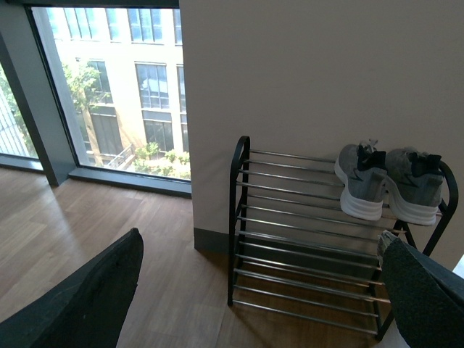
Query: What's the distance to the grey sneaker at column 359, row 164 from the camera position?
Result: about 56.9 cm
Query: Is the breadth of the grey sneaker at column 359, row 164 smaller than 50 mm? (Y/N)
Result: N
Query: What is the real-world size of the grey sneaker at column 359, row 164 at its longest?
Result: about 15.4 cm
